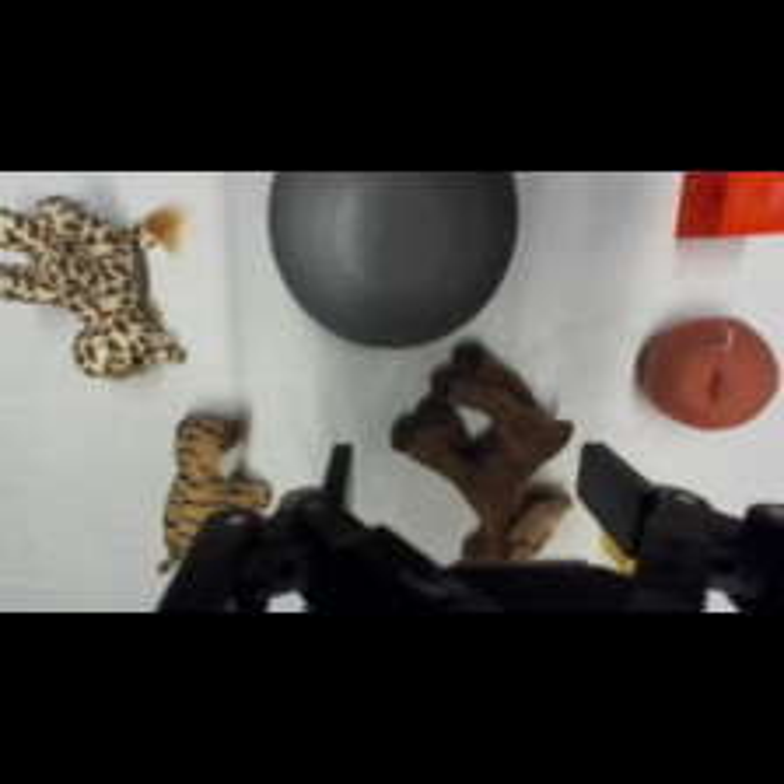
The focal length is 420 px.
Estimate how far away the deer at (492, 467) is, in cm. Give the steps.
Physical size ~ 16.3 cm
Edges: (422, 402), (555, 526)
Apparent size = sqrt((555 - 422)**2 + (526 - 402)**2) = 182 px
Distance = focal length * physical size / apparent size = 420 * 16.3 / 182 = 37.6 cm
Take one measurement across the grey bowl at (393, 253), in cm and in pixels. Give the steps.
Physical size ~ 17.7 cm
Edges: (278, 260), (509, 260)
Apparent size = 509 - 278 = 231 px
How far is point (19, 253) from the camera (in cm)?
35.7
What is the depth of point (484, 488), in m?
0.38
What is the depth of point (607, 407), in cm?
40.7
